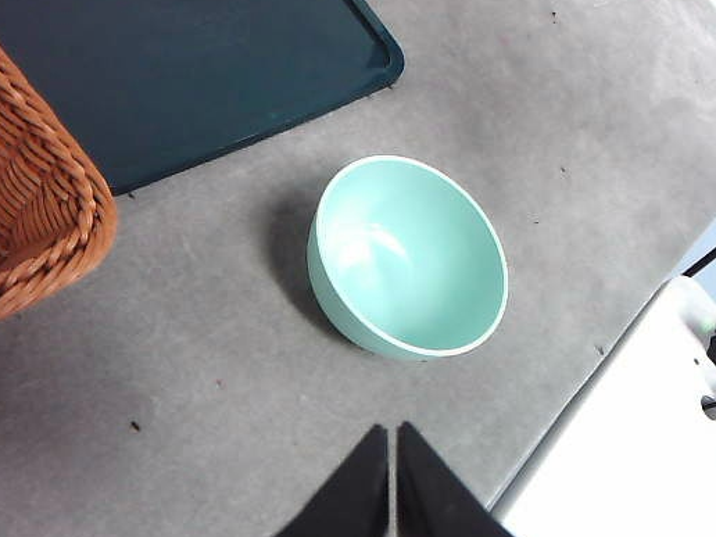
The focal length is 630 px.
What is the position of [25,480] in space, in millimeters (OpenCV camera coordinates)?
(-136, 88, 265)

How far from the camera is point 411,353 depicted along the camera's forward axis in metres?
0.315

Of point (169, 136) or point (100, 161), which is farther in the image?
point (169, 136)

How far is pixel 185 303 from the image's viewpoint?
1.080ft

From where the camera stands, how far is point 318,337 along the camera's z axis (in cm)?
35.5

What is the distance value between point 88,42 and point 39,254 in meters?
0.173

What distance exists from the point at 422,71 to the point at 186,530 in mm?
368

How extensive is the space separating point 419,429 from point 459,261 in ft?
0.347

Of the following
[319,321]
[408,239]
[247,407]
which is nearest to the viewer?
[247,407]

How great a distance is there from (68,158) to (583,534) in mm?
348

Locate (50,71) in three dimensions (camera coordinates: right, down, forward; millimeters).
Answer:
(-162, -104, 349)

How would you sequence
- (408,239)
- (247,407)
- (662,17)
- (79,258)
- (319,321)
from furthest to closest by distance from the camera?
1. (662,17)
2. (408,239)
3. (319,321)
4. (247,407)
5. (79,258)

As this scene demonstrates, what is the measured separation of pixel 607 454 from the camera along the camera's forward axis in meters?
0.413

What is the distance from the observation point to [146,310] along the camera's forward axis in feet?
1.046

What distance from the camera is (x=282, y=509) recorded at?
30.5 centimetres

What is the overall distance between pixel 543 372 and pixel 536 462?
62 millimetres

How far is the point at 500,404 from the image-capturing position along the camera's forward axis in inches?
15.46

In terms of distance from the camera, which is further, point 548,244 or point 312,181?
point 548,244

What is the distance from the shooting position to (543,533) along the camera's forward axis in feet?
1.197

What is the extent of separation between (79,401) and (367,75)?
0.295 metres

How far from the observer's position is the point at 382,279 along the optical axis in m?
0.391

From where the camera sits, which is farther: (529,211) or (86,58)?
(529,211)

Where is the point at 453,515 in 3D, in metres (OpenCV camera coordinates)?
(0.013, 0.034, 0.084)
